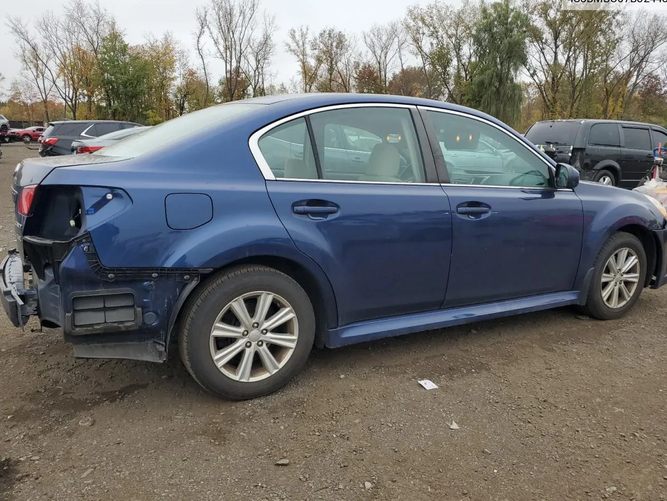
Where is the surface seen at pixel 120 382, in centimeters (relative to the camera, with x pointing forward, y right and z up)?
(318, -128, -79)

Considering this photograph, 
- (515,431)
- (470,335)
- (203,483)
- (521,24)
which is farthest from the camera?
(521,24)

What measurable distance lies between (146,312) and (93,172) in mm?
729

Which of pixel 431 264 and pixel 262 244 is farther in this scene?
pixel 431 264

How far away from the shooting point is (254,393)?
2925 mm

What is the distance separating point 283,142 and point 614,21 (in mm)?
41858

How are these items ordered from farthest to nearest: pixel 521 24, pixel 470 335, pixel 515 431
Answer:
pixel 521 24
pixel 470 335
pixel 515 431

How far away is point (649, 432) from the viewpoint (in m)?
2.70

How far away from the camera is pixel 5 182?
1482cm

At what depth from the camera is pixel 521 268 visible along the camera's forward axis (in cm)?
369

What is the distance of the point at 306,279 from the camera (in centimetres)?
306

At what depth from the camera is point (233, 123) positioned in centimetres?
296

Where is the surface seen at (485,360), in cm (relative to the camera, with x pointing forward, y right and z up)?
(353, 102, -73)

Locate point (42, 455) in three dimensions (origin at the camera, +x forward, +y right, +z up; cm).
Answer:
(246, -135, -95)

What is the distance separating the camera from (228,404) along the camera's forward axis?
2917 millimetres

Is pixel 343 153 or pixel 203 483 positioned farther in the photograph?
pixel 343 153

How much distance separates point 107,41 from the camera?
40.8 meters

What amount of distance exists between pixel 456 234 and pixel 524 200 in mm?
656

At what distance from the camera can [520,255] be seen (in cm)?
365

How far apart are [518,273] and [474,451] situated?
1549 mm

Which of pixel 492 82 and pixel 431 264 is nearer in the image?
pixel 431 264

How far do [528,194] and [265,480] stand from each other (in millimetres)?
2593

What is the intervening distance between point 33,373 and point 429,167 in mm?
2784
